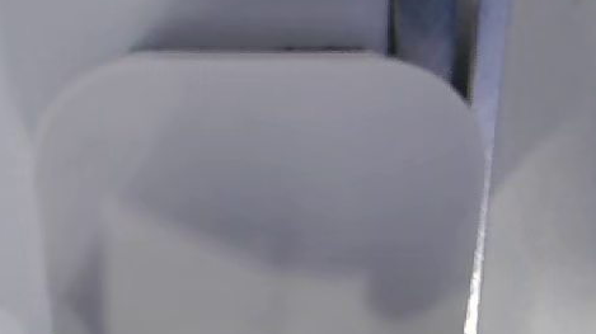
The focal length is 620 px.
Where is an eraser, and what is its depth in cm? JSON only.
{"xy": [261, 311], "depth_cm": 9.5}
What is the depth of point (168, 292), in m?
0.09
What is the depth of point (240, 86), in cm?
8.4
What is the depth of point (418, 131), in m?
0.09
